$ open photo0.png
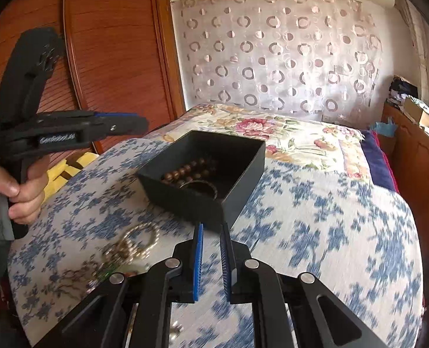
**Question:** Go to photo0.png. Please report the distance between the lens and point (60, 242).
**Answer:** 19.2 centimetres

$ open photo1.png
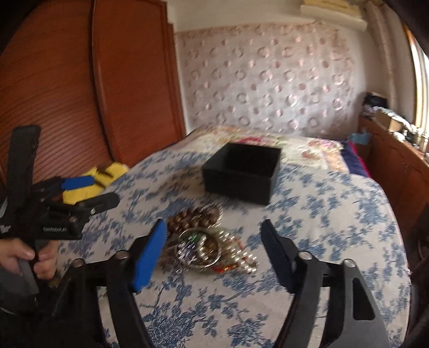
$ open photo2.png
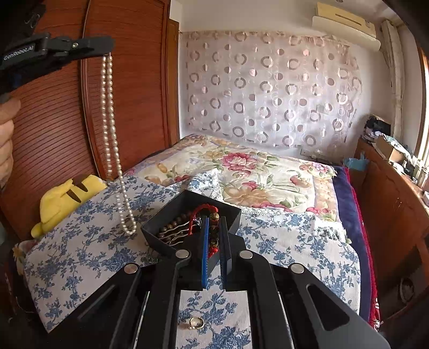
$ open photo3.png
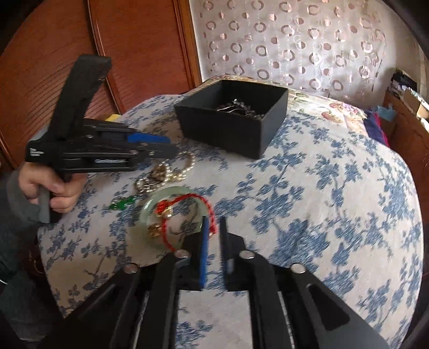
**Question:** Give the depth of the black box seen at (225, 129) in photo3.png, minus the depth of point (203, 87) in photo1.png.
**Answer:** -186.2 centimetres

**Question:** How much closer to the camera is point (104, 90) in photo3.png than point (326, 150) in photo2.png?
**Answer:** 98.9 centimetres

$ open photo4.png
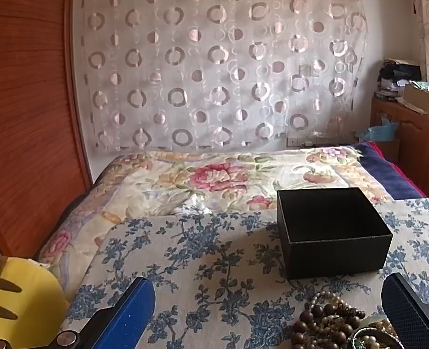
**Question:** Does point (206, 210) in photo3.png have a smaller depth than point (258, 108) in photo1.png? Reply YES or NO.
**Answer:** YES

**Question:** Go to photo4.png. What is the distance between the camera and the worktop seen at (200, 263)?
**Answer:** 36.3 centimetres

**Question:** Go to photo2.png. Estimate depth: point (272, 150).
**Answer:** 203.3 centimetres

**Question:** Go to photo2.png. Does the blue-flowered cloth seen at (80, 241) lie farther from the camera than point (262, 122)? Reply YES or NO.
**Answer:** NO

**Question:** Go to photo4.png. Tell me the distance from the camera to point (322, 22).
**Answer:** 188.0 centimetres

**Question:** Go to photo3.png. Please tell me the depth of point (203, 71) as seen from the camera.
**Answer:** 202.0 centimetres

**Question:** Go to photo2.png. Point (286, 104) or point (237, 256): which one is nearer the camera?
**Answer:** point (237, 256)

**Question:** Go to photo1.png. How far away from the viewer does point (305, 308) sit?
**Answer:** 3.9 centimetres

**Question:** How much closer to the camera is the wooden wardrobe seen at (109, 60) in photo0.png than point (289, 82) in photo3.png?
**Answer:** 84.2 centimetres

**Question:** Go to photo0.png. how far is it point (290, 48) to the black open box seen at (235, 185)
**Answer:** 198.6 centimetres

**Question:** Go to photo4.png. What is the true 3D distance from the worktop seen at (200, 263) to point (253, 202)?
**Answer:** 71.1 centimetres

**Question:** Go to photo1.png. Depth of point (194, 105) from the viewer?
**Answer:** 225.9 centimetres

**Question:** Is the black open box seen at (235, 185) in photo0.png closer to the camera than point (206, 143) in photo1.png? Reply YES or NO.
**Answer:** YES

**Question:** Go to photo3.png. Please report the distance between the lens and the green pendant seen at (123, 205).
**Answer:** 17.7 centimetres

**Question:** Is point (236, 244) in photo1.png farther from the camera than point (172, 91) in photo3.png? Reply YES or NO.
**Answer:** NO

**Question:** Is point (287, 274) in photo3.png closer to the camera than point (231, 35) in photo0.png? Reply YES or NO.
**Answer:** YES

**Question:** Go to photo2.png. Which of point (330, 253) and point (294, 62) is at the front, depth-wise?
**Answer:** point (330, 253)

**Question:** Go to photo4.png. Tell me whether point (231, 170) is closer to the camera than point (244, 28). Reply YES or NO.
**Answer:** YES

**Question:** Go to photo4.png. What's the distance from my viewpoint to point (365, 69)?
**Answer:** 201.3 centimetres

